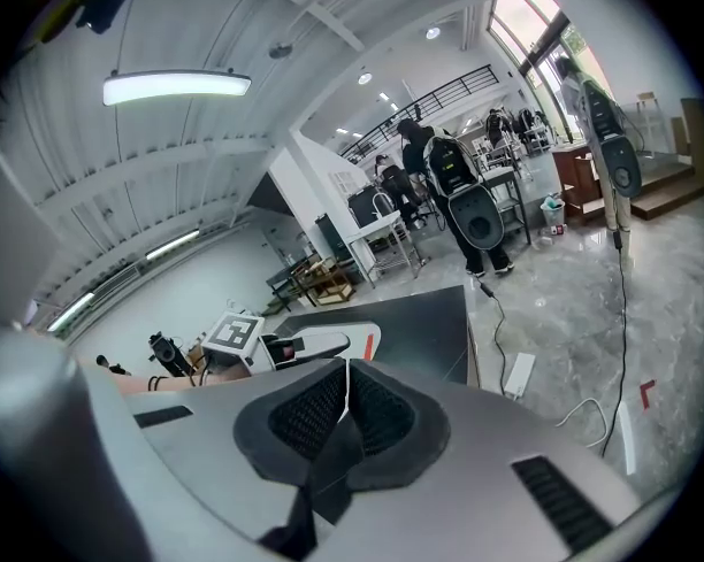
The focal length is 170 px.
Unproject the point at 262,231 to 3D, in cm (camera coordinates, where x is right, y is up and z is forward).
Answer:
(-278.5, 153.9, 495.7)

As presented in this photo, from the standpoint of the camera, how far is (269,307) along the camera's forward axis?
4.599 meters

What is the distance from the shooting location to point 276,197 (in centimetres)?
355.4

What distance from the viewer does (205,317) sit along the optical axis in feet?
11.486

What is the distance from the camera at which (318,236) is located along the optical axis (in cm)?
317.0

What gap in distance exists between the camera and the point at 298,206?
2989mm

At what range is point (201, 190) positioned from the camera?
7.291 ft

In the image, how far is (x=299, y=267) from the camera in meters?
2.995

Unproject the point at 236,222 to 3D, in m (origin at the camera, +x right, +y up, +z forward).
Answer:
(-3.275, 1.651, 4.235)

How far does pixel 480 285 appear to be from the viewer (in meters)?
1.347

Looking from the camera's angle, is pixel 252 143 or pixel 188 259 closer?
pixel 252 143

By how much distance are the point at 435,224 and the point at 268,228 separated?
4651 mm

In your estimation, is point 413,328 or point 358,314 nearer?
point 413,328

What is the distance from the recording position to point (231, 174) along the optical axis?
2437 millimetres

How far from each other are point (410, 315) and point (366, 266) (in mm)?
2102

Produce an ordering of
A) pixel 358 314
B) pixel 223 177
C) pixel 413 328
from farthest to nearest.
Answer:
pixel 223 177, pixel 358 314, pixel 413 328

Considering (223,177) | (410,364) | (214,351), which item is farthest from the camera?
(223,177)

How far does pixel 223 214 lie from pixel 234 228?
799 millimetres

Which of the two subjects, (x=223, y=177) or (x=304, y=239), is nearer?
(x=223, y=177)

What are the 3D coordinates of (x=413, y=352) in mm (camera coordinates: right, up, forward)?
(115, -133, 304)

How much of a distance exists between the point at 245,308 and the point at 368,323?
15.649 ft

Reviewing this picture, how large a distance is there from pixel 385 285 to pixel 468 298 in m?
1.141

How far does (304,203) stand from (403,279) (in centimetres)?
230.4
